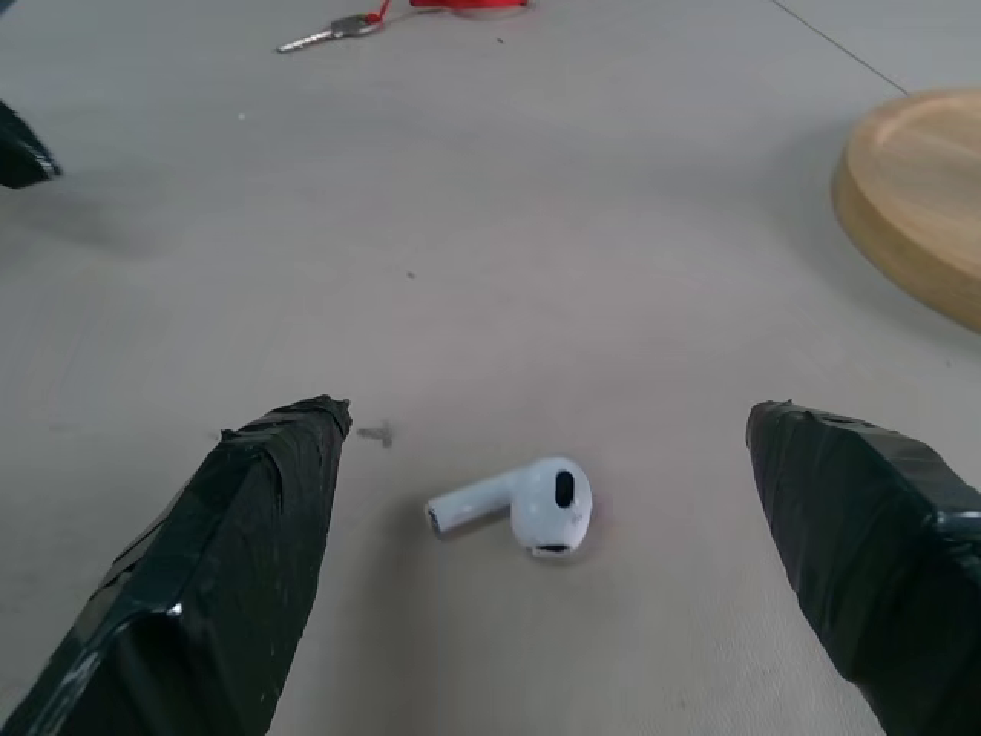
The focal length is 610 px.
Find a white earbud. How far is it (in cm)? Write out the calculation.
Position in the image: (524, 505)
Edge pixels: (499, 474), (526, 550)
Size in the image = sqrt((526 - 499)^2 + (550 - 474)^2) = 81 px
Physical size: about 1.7 cm
Depth = focal length * physical size / size in the image = 610 * 1.7 / 81 = 12.8 cm
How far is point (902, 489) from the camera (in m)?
0.064
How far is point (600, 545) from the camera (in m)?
0.121
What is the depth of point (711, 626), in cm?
11.0
